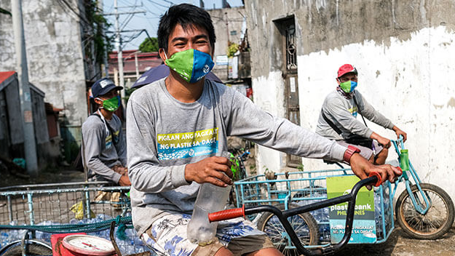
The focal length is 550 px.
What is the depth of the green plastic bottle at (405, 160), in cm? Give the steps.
Edges: (403, 149), (404, 171)
Physical size ~ 24.1 cm
Size in pixels = sqrt((404 - 403)**2 + (171 - 149)**2) = 22 px
Depth = focal length * physical size / size in pixels = 550 * 24.1 / 22 = 602.5 cm
